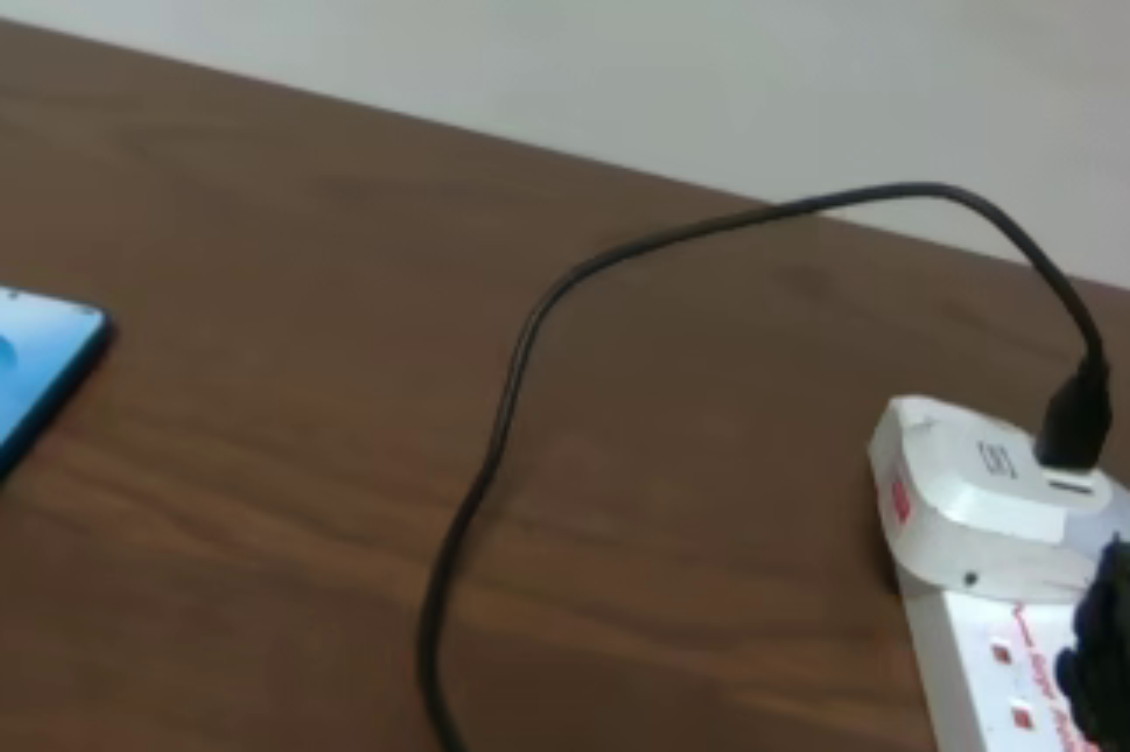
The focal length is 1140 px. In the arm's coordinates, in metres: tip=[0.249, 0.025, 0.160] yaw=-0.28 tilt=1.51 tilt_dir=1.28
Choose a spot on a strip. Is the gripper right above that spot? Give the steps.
Strip: pixel (1012, 673)
Spot straight below the gripper: below the image
Offset right in the image ~ 0.178 m
Offset up in the image ~ 0.158 m
Image right, in the arm's axes = (cos(yaw), sin(yaw)) = (cos(-0.28), sin(-0.28)) = (0.961, -0.276)
Image up, in the arm's axes = (-sin(yaw), cos(yaw)) = (0.276, 0.961)
Move = offset right * image right + offset up * image up = 0.178 * (0.961, -0.276) + 0.158 * (0.276, 0.961) = (0.215, 0.103) m
Goal = tip + move = (0.249, 0.025) + (0.215, 0.103) = (0.464, 0.128) m
Distance to move = sqrt(0.215**2 + 0.103**2) = 0.238 m
Lined up (within 0.02 m)? 0.238 >= 0.02, so no
